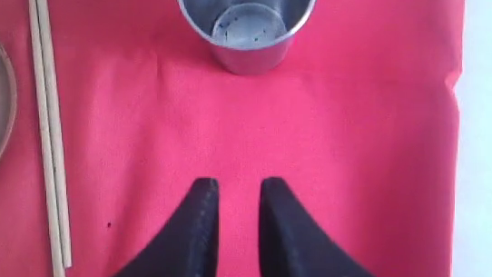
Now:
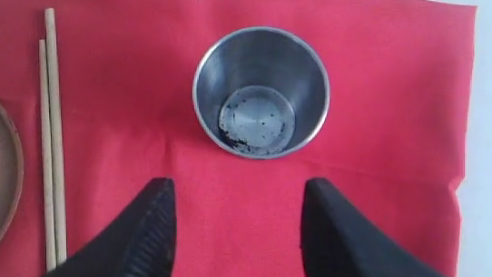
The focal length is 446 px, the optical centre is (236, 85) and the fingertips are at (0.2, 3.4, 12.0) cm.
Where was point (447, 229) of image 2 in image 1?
[444, 126]
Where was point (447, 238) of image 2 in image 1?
[445, 136]
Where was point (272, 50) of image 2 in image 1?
out of view
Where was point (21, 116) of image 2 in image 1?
[12, 44]
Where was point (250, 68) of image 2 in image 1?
out of view
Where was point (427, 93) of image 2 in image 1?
out of view
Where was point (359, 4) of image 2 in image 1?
out of view
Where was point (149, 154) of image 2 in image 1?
[142, 74]
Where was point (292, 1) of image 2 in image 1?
out of view
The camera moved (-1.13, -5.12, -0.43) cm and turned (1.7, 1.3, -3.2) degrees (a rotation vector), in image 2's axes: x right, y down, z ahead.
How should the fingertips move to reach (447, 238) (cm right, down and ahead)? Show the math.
Match in image 1: (445, 136)
Lens distortion: small
Without the rotation = (445, 136) rotated by (-1.7, -1.3, 3.2) degrees = (430, 160)
Parallax in y = 160 − 238 = -78 px
Pixels from centre = 160 − 85 = 75 px
Depth = (focal length × move down − pixels from centre × move ahead) ÷ parallax = (446 × (-5.12) − 75 × (-0.43)) ÷ (-78) = (-2283.52 − (-32.25)) ÷ (-78) = -2251.27 ÷ (-78) = 28.9 cm
Right of the camera ≈ 13.4 cm
Down from the camera ≈ 9.7 cm
Offset = (right, down, depth) − fingertips = (13.4, 9.7, 28.9) − (0.2, 3.4, 12.0) = (13.2, 6.3, 16.9) cm
Between the fingers? no
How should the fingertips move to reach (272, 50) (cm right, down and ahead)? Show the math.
Match in image 1: out of view, so can't triangulate
Depth ≈ 28.1 cm
Right of the camera = (x − centre x) × depth ÷ focal length = (272 − 236) × 28.1 ÷ 446 = 2.3 cm
Down from the camera = (y − centre y) × depth ÷ focal length = (50 − 85) × 28.1 ÷ 446 = -2.2 cm
Offset = (right, down, depth) − fingertips = (2.3, -2.2, 28.1) − (0.2, 3.4, 12.0) = (2.1, -5.6, 16.1) cm
Between the fingers? no
